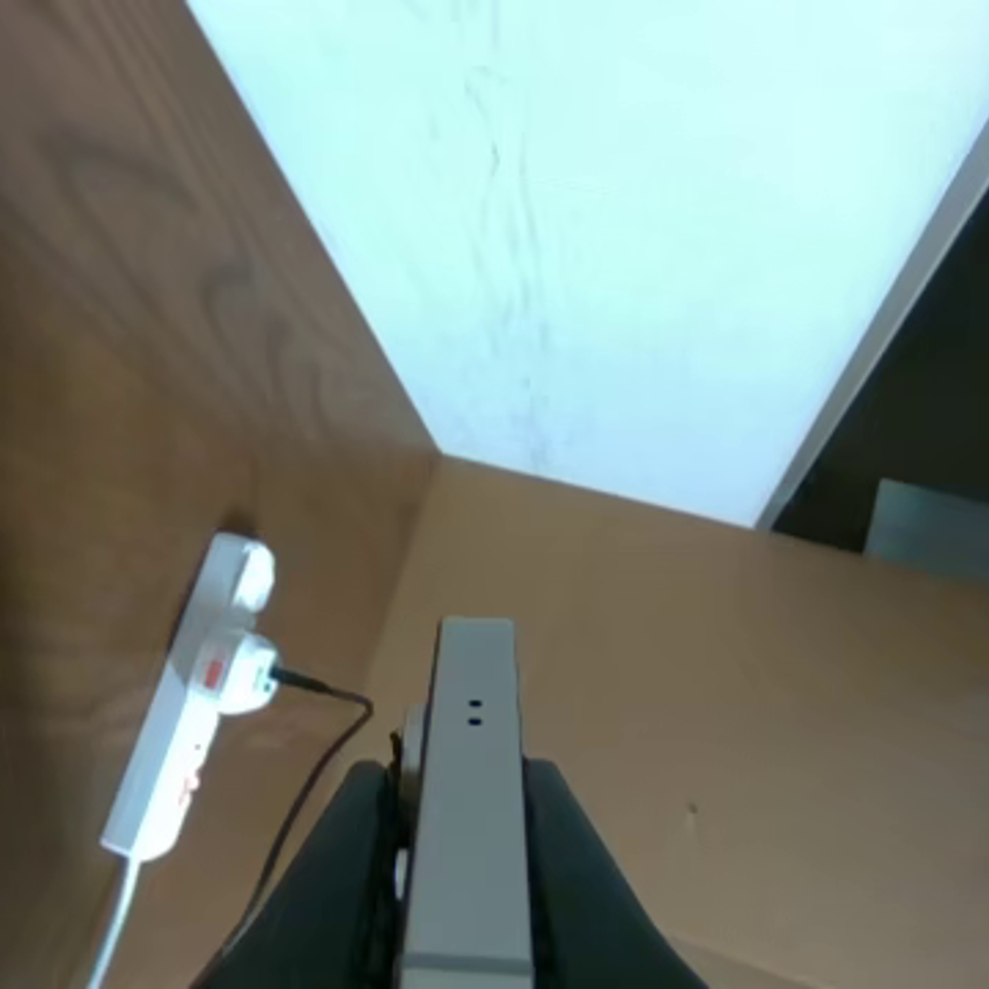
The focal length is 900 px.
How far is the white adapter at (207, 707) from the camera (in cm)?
57.3
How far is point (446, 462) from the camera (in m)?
1.036
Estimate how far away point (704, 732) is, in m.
0.882
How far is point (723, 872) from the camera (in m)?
0.837
